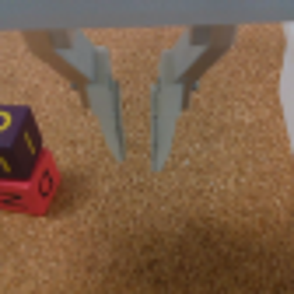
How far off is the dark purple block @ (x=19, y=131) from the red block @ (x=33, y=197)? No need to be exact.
5cm
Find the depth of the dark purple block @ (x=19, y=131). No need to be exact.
22cm
